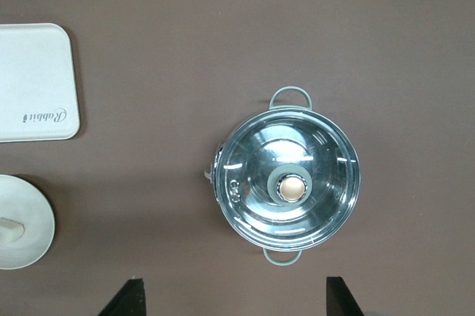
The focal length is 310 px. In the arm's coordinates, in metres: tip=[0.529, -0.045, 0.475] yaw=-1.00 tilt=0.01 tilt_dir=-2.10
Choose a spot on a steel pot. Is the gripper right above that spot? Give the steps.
Steel pot: at (283, 175)
Going straight down, the gripper lands at: (247, 174)
Gap right in the picture ≈ 0.057 m
Gap up in the picture ≈ 0.012 m
Picture right, in the arm's axes = (cos(yaw), sin(yaw)) = (cos(-1.00), sin(-1.00)) = (0.540, -0.841)
Picture up, in the arm's axes = (-sin(yaw), cos(yaw)) = (0.841, 0.540)
Move = gap right × picture right + gap up × picture up = 0.057 × (0.540, -0.841) + 0.012 × (0.841, 0.540) = (0.041, -0.041) m
Target = tip + move = (0.529, -0.045) + (0.041, -0.041) = (0.570, -0.086) m
Length of the move = √(0.041² + (-0.041)²) = 0.058 m
Lined up (within 0.02 m)? 0.058 ≥ 0.02, so no
